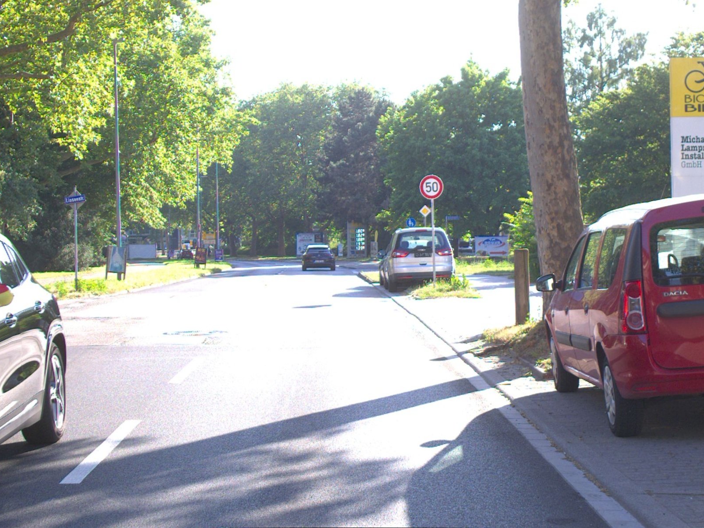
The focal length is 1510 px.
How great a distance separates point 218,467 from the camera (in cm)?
950

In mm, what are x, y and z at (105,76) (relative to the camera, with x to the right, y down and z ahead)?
(-7767, -5853, 47410)

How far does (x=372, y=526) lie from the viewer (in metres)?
7.78

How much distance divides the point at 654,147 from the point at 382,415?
194 ft

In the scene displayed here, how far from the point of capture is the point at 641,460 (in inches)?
382

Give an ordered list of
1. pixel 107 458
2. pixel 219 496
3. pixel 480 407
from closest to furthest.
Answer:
pixel 219 496 < pixel 107 458 < pixel 480 407

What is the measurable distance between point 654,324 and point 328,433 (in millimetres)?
2593

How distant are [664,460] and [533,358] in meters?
6.71

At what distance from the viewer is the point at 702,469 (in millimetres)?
9283

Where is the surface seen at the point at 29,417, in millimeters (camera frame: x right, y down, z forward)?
(-2048, 966, 9565)

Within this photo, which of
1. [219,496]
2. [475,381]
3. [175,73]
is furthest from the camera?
[175,73]

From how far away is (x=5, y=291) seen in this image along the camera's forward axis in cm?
911

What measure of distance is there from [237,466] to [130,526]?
187 cm

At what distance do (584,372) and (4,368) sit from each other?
18.4ft

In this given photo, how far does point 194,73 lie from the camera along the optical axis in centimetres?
7089

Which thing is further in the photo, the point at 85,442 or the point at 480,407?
the point at 480,407

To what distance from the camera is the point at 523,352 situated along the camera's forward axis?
17212 mm

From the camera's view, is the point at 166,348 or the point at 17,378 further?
the point at 166,348

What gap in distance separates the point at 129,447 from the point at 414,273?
29.9 meters

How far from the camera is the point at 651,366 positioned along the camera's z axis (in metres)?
10.0

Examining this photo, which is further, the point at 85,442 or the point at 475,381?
the point at 475,381

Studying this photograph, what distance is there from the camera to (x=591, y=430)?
36.5 feet

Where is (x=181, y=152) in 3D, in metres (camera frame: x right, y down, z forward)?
(-8.75, -5.67, 77.37)
